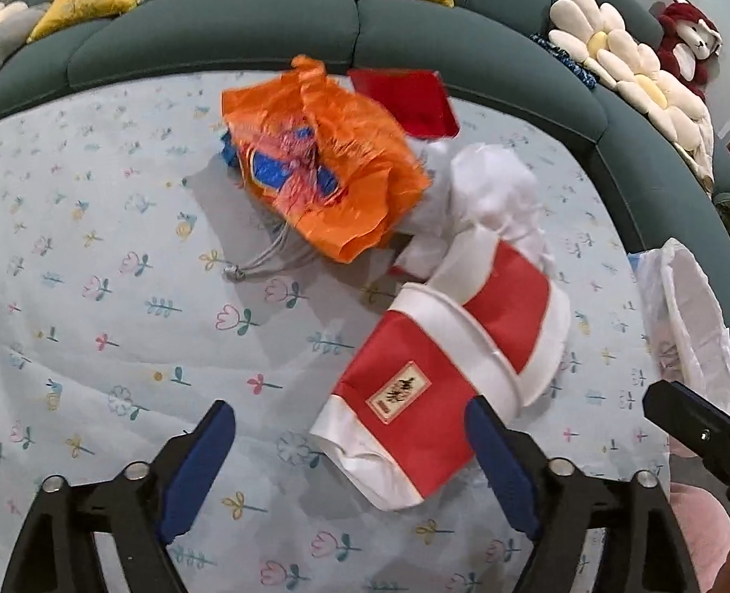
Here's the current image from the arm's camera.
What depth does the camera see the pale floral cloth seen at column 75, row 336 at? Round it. Roughly 14 cm
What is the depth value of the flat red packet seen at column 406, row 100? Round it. Roughly 22 cm
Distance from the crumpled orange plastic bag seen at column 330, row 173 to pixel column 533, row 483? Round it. Roughly 17 cm
